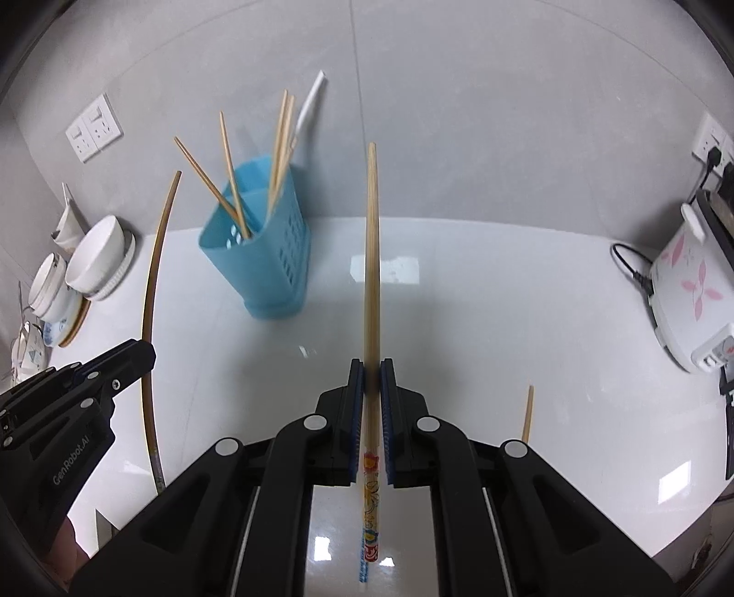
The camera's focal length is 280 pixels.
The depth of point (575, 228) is 37.1cm.
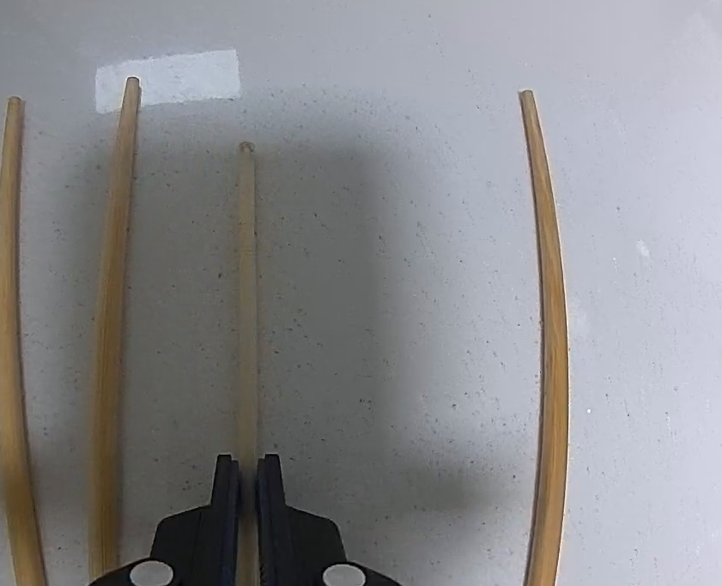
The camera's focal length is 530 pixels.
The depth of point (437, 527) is 12.9cm.
